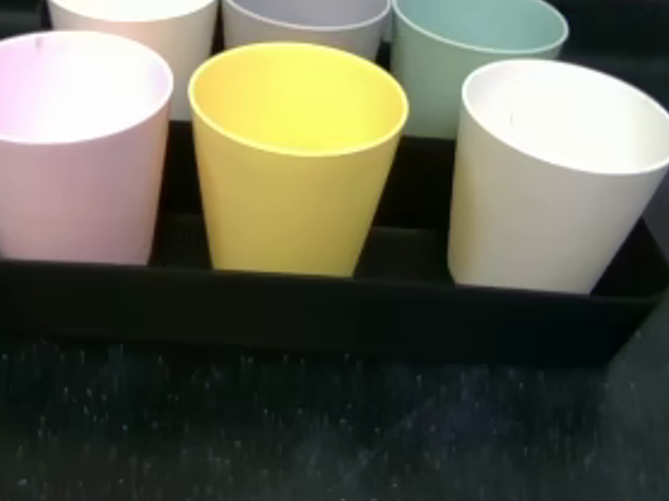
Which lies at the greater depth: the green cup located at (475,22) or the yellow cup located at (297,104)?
The green cup
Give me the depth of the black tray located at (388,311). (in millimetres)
279 mm
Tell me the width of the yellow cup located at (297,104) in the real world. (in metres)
0.067 m
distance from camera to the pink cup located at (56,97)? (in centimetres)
30.5 cm
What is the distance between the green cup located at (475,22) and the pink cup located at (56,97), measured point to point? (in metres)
0.219 m
